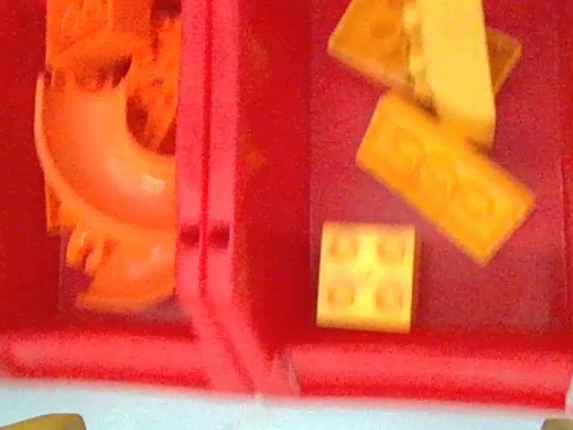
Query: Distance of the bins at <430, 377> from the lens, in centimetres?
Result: approx. 19.2 centimetres
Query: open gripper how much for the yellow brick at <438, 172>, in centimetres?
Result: approx. 3.2 centimetres
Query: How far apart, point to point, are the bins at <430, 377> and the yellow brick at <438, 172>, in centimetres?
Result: approx. 7.1 centimetres
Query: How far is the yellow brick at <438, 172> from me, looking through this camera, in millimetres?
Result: approx. 212 millimetres
